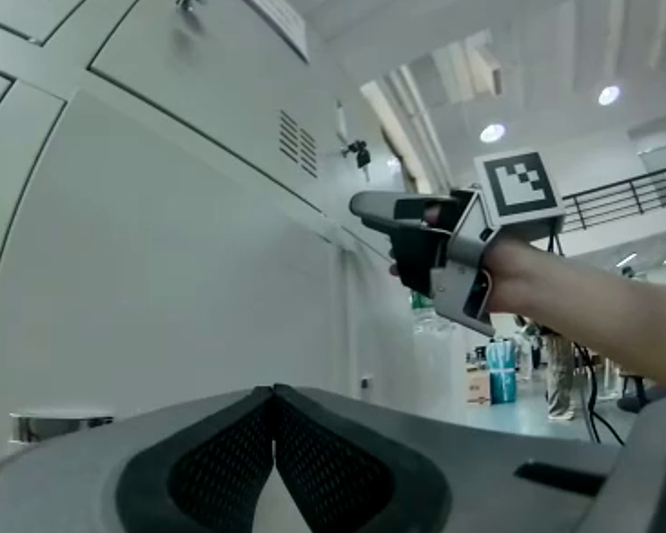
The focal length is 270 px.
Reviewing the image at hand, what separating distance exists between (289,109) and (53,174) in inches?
10.32

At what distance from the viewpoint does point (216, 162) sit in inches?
6.87

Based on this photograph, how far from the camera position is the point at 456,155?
18.409 ft

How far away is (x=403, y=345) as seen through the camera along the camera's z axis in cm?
46.9

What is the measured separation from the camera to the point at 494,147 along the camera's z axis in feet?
17.532

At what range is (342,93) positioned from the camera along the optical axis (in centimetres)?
48.1

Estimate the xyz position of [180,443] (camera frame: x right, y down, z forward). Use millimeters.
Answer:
(-38, 49, 59)

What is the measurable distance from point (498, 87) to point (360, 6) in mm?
4265

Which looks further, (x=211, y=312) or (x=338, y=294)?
(x=338, y=294)

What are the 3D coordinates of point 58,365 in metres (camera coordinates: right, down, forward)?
(-0.106, 0.043, 0.072)

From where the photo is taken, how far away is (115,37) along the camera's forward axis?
10.7 centimetres

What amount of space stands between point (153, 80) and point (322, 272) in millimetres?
218

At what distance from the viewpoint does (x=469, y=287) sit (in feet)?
0.823

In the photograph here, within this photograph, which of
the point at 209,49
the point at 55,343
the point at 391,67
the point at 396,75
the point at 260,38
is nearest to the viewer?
the point at 55,343

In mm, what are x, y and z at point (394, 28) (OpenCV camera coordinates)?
(376, -1176, 1136)

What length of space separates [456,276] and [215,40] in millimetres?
314

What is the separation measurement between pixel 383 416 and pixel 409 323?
45.6cm

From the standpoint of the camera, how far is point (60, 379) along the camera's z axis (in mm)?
71

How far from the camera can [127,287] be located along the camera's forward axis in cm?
10.6

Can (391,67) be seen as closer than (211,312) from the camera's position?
No

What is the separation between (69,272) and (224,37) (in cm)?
26.4

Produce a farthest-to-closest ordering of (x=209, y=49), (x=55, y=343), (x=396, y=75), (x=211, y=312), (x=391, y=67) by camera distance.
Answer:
(x=396, y=75)
(x=391, y=67)
(x=209, y=49)
(x=211, y=312)
(x=55, y=343)

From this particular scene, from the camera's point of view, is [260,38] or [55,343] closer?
[55,343]
